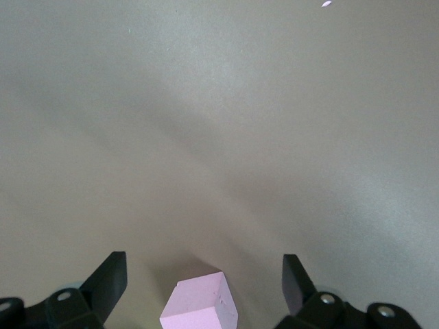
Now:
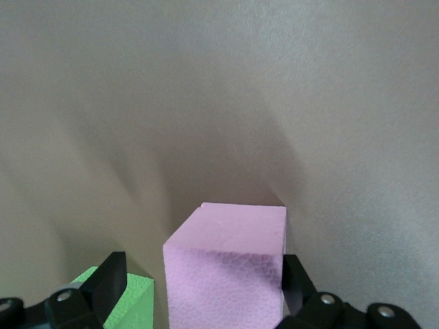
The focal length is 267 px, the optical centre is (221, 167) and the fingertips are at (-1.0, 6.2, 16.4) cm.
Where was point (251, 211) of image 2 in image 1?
[203, 280]
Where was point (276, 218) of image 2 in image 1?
[215, 282]
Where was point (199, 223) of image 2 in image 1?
[177, 297]
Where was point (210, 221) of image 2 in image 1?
[182, 294]
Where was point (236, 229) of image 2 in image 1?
[195, 296]
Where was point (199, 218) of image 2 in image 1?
[177, 293]
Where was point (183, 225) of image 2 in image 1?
[168, 302]
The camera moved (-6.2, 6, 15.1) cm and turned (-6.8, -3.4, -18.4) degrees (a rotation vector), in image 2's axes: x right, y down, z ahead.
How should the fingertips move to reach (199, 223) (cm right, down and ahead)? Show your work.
In image 1: (177, 297)
Lens distortion: too large to triangulate
Depth by eye ≈ 16.0 cm
Right of the camera = (x - centre x) · depth / focal length = (199 - 221) · 16.0 / 267 = -1.3 cm
Down from the camera = (y - centre y) · depth / focal length = (223 - 167) · 16.0 / 267 = 3.4 cm
Offset = (right, down, depth) - fingertips = (-1.3, 3.4, 16.0) - (-1.0, 6.2, 16.4) = (-0.3, -2.8, -0.4) cm
Between the fingers? no
